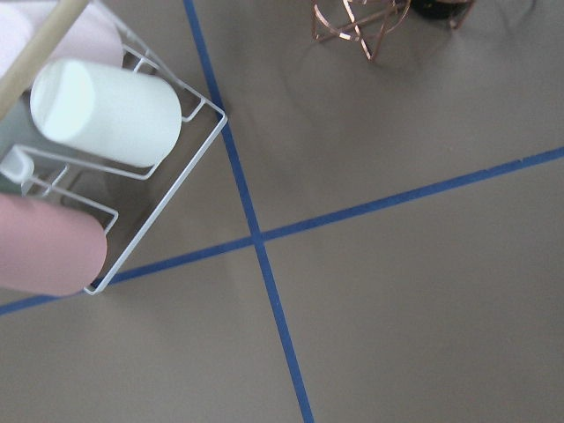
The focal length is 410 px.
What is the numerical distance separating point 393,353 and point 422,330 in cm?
3.7

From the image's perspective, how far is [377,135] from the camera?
0.404 meters

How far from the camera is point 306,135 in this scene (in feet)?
1.340

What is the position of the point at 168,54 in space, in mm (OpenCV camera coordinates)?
(-116, -163, 420)

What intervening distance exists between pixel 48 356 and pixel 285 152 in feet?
1.055

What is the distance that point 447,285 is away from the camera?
15.62 inches

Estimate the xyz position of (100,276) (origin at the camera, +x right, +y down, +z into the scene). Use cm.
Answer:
(-18.6, 6.5, 41.9)

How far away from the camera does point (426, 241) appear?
39.9 centimetres

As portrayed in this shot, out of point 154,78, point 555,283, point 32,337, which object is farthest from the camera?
point 32,337

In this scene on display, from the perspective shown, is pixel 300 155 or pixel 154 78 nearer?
pixel 154 78

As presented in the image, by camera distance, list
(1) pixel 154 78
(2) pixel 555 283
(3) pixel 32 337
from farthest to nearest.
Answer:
(3) pixel 32 337 > (2) pixel 555 283 > (1) pixel 154 78

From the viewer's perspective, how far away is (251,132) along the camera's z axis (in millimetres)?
412

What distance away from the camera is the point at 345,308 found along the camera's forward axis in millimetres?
403

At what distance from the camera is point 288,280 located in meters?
0.407

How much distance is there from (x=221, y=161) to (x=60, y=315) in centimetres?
23.0

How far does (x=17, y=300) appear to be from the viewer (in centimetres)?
42.5

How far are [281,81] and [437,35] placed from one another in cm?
16.0

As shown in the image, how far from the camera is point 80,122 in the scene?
265 mm

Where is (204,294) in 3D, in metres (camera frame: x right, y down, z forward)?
(-0.079, 0.082, 0.412)

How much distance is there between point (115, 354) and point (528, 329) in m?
0.408

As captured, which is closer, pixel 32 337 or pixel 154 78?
pixel 154 78

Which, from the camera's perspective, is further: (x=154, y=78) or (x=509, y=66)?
(x=509, y=66)

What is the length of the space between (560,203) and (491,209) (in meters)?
0.065
